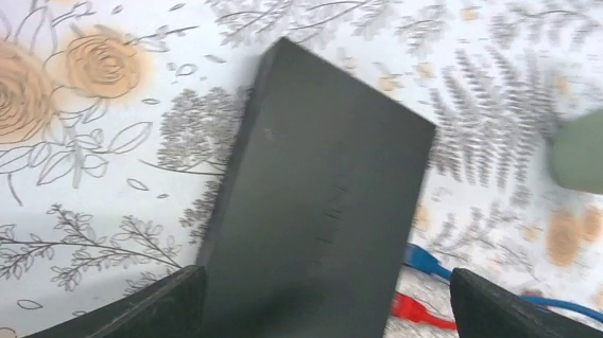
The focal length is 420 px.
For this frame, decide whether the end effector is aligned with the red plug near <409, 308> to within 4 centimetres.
no
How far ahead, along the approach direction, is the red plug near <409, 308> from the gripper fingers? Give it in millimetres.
33
